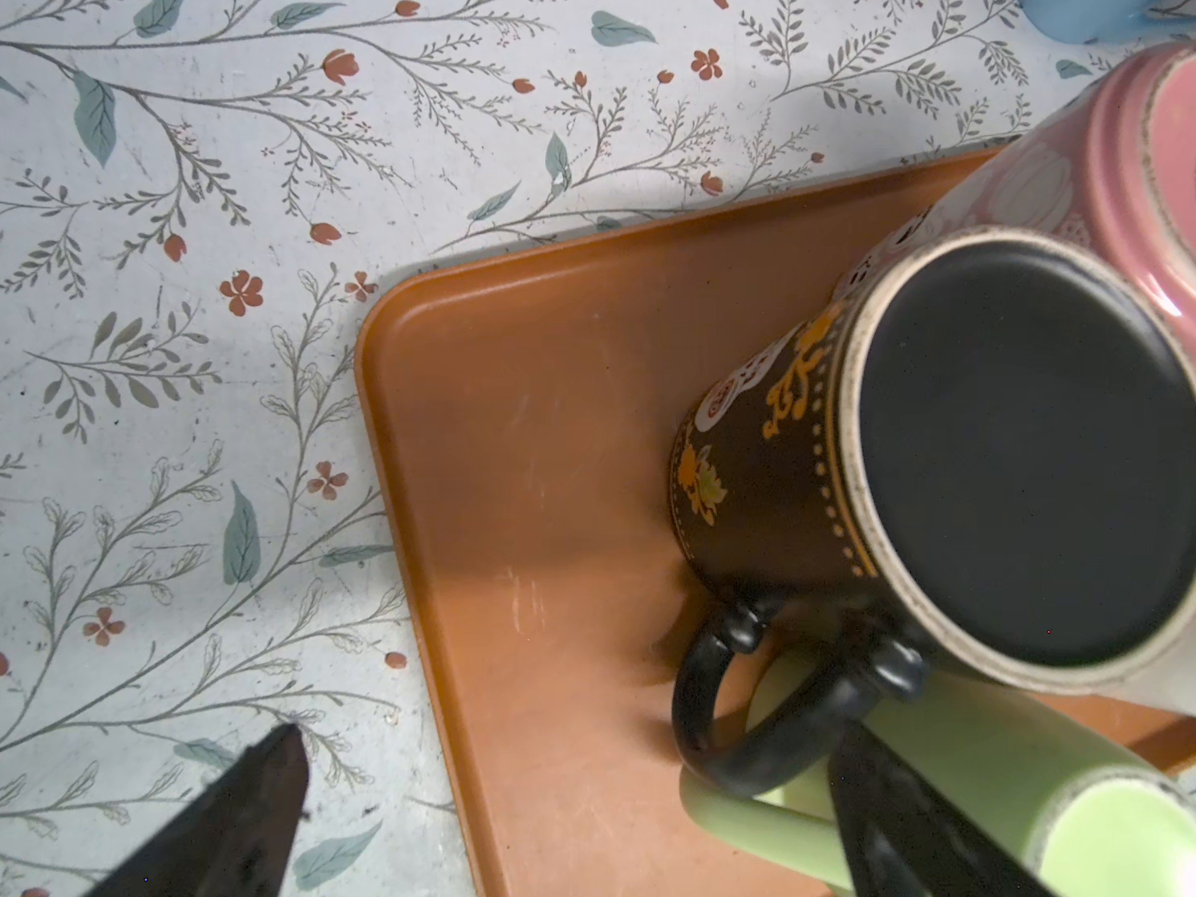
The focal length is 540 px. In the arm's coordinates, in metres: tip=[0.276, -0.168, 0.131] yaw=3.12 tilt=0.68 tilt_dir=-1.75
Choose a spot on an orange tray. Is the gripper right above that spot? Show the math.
Orange tray: at (537, 363)
Going straight down, the gripper lands at: (523, 656)
Gap right in the image ~ 0.005 m
Gap up in the image ~ 0.108 m
Image right, in the arm's axes = (cos(yaw), sin(yaw)) = (cos(3.12), sin(3.12)) = (-1.000, 0.022)
Image up, in the arm's axes = (-sin(yaw), cos(yaw)) = (-0.022, -1.000)
Move = gap right * image right + gap up * image up = 0.005 * (-1.000, 0.022) + 0.108 * (-0.022, -1.000) = (-0.007, -0.108) m
Target = tip + move = (0.276, -0.168) + (-0.007, -0.108) = (0.269, -0.276) m
Length of the move = sqrt((-0.007)**2 + (-0.108)**2) = 0.108 m
Lined up (within 0.02 m)? 0.108 >= 0.02, so no
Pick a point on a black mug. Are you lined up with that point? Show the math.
Black mug: at (948, 473)
Going straight down, the gripper lands at: (523, 656)
Gap right in the image ~ 0.088 m
Gap up in the image ~ 0.049 m
Image right, in the arm's axes = (cos(yaw), sin(yaw)) = (cos(3.12), sin(3.12)) = (-1.000, 0.022)
Image up, in the arm's axes = (-sin(yaw), cos(yaw)) = (-0.022, -1.000)
Move = gap right * image right + gap up * image up = 0.088 * (-1.000, 0.022) + 0.049 * (-0.022, -1.000) = (-0.089, -0.047) m
Target = tip + move = (0.276, -0.168) + (-0.089, -0.047) = (0.187, -0.215) m
Length of the move = sqrt((-0.089)**2 + (-0.047)**2) = 0.101 m
Lined up (within 0.02 m)? 0.101 >= 0.02, so no
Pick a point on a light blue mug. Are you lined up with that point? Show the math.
Light blue mug: at (1082, 2)
Going straight down, the gripper lands at: (523, 656)
Gap right in the image ~ 0.285 m
Gap up in the image ~ 0.295 m
Image right, in the arm's axes = (cos(yaw), sin(yaw)) = (cos(3.12), sin(3.12)) = (-1.000, 0.022)
Image up, in the arm's axes = (-sin(yaw), cos(yaw)) = (-0.022, -1.000)
Move = gap right * image right + gap up * image up = 0.285 * (-1.000, 0.022) + 0.295 * (-0.022, -1.000) = (-0.291, -0.289) m
Target = tip + move = (0.276, -0.168) + (-0.291, -0.289) = (-0.015, -0.457) m
Length of the move = sqrt((-0.291)**2 + (-0.289)**2) = 0.410 m
Lined up (within 0.02 m)? 0.410 >= 0.02, so no
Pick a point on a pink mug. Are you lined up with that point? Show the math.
Pink mug: at (1178, 169)
Going straight down, the gripper lands at: (523, 656)
Gap right in the image ~ 0.161 m
Gap up in the image ~ 0.124 m
Image right, in the arm's axes = (cos(yaw), sin(yaw)) = (cos(3.12), sin(3.12)) = (-1.000, 0.022)
Image up, in the arm's axes = (-sin(yaw), cos(yaw)) = (-0.022, -1.000)
Move = gap right * image right + gap up * image up = 0.161 * (-1.000, 0.022) + 0.124 * (-0.022, -1.000) = (-0.164, -0.120) m
Target = tip + move = (0.276, -0.168) + (-0.164, -0.120) = (0.112, -0.288) m
Length of the move = sqrt((-0.164)**2 + (-0.120)**2) = 0.203 m
Lined up (within 0.02 m)? 0.203 >= 0.02, so no
